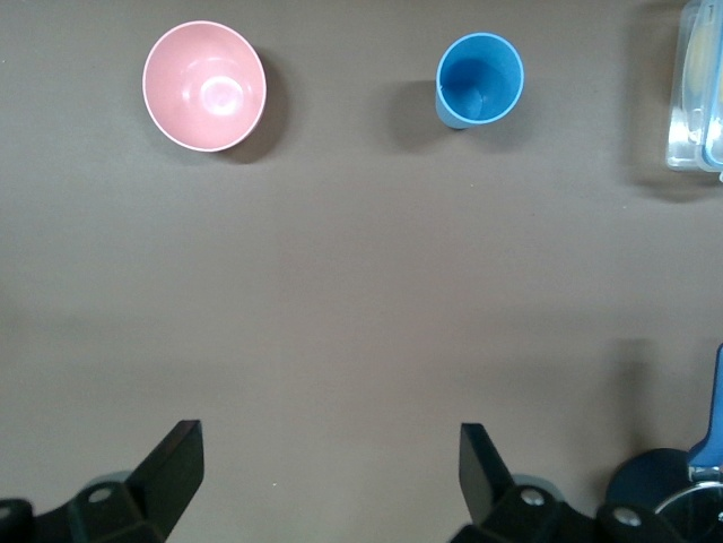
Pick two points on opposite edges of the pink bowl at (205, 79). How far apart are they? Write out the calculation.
True size ≈ 13.6 cm
Edge pixels: (142, 85), (266, 85)
Size in the image = 266 - 142 = 124 px
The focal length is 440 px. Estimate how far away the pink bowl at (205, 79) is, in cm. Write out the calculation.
Distance from the camera = focal length * true size / size in the image = 440 * 13.6 / 124 = 48.3 cm
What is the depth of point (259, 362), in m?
0.574
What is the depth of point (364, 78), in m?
0.520
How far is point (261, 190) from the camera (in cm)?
54.2
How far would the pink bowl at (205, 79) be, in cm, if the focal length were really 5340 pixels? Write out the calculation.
Distance from the camera = focal length * true size / size in the image = 5340 * 13.6 / 124 = 585.7 cm
